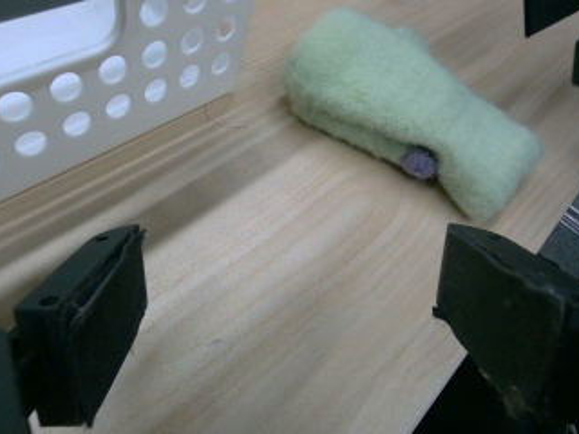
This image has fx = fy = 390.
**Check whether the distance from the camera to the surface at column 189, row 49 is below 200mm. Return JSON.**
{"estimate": true}

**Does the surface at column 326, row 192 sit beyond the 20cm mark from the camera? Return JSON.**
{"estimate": false}

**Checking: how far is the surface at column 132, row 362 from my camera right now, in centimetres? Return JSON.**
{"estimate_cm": 10.6}

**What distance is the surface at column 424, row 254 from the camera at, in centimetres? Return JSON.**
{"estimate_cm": 15.2}

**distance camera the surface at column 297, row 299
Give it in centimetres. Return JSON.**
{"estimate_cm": 12.9}

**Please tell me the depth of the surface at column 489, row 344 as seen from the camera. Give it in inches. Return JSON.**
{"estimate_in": 3.0}

